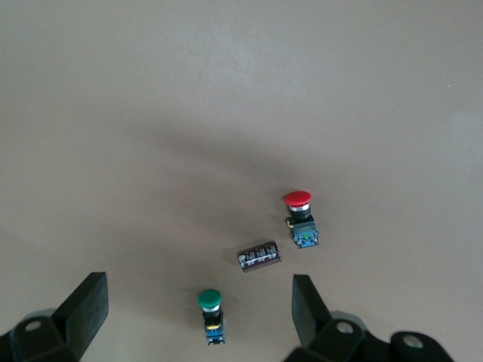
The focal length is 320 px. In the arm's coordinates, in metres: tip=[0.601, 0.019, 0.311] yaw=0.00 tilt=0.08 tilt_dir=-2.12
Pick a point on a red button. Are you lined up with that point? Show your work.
Red button: at (299, 198)
Going straight down, the gripper lands at: (223, 168)
Gap right in the image: about 0.110 m
Gap up in the image: about -0.040 m
Image right, in the arm's axes = (cos(yaw), sin(yaw)) = (cos(0.00), sin(0.00)) = (1.000, 0.000)
Image up, in the arm's axes = (-sin(yaw), cos(yaw)) = (0.000, 1.000)
Move = gap right * image right + gap up * image up = 0.110 * (1.000, 0.000) + (-0.040) * (0.000, 1.000) = (0.110, -0.040) m
Target = tip + move = (0.601, 0.019) + (0.110, -0.040) = (0.711, -0.021) m
Length of the move = sqrt(0.110^2 + (-0.040)^2) = 0.117 m
Lined up (within 0.02 m)? 0.117 >= 0.02, so no
